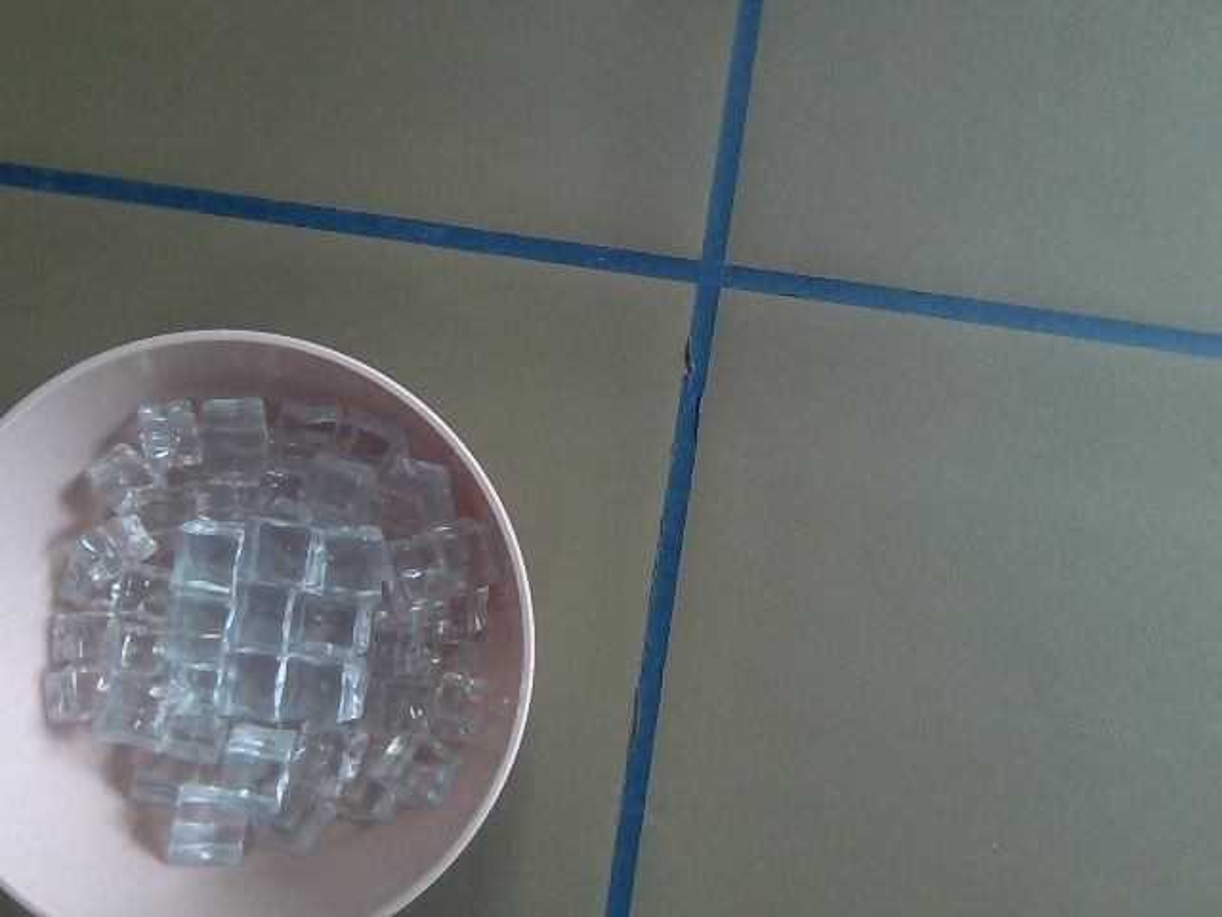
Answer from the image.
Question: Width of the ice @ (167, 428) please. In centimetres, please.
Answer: 2.1 cm, roughly.

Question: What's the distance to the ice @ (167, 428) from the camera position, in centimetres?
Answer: The depth is 32.5 cm.

